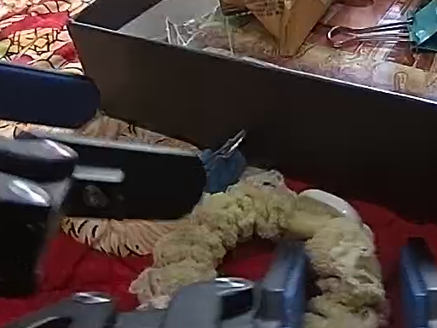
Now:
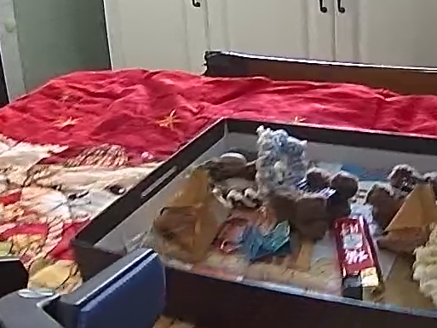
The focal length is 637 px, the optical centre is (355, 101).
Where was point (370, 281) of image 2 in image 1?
out of view
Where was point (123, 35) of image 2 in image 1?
out of view
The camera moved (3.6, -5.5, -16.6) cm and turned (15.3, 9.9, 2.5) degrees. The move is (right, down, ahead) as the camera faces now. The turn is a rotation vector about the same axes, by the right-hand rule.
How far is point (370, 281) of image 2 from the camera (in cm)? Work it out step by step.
Same point in image 1: out of view, so can't triangulate
Depth by eye ≈ 36.4 cm
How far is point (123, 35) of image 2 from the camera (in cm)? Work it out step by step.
Same point in image 1: out of view, so can't triangulate
Depth by eye ≈ 219.8 cm
